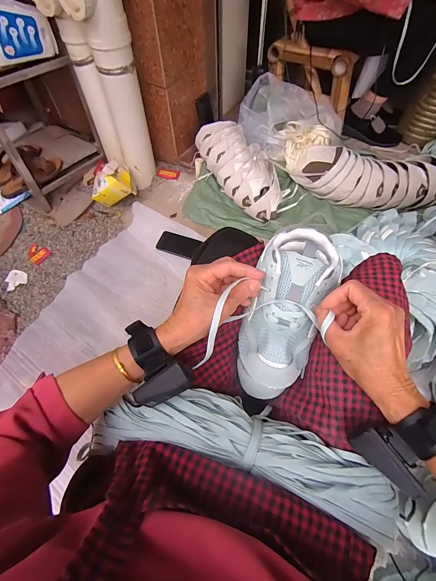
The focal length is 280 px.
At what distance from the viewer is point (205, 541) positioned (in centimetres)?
22.5

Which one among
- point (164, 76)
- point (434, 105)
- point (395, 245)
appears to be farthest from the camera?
point (434, 105)

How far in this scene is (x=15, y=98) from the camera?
4.066 feet

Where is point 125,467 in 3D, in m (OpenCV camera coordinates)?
(-0.092, 0.176, 0.283)

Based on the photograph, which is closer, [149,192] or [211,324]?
[211,324]

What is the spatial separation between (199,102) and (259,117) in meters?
0.236

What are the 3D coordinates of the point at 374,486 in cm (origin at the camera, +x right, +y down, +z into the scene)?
(16.7, 21.0, 30.4)

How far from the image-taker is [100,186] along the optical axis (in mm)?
1051

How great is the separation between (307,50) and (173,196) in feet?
2.073

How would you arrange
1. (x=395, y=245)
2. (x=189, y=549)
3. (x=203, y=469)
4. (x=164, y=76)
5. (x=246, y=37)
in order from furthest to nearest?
(x=246, y=37)
(x=164, y=76)
(x=395, y=245)
(x=203, y=469)
(x=189, y=549)

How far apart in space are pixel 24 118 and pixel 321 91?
1284 millimetres

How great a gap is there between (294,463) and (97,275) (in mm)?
838

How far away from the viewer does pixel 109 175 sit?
988 millimetres

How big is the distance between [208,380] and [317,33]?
1.071 meters

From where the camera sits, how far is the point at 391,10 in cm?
72.9

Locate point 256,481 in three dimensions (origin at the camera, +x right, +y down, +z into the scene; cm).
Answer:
(3.8, 19.0, 28.3)

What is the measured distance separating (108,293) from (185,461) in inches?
29.04

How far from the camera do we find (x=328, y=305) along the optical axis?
334mm

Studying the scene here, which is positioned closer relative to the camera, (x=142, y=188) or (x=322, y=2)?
(x=322, y=2)

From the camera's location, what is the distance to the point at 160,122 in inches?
39.25

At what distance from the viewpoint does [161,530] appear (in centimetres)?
22.5

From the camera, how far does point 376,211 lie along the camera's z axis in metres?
0.892

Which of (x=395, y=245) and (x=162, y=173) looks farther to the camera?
(x=162, y=173)
